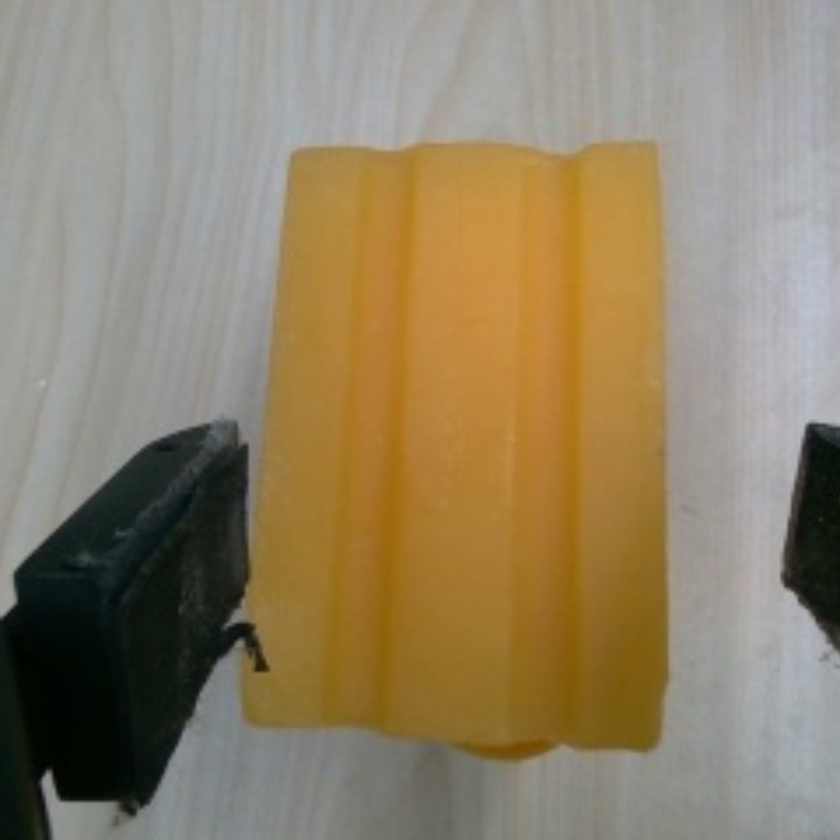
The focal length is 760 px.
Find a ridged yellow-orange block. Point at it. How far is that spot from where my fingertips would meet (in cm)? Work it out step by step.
Where the fingertips would meet: at (516, 470), depth ≈ 11.4 cm
Ridged yellow-orange block: at (460, 558), depth ≈ 12.6 cm
Ahead = object depth - fingertip depth = 12.6 - 11.4 = 1.2 cm
Right of the fingertips ≈ -0.8 cm
Down from the fingertips ≈ 1.5 cm
Total distance = √(ahead² + right² + down²) = √(1.2² + (-0.8)² + 1.5²) = 2.1 cm
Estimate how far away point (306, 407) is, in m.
0.134
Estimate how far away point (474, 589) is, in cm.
12.5
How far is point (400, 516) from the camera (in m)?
0.129
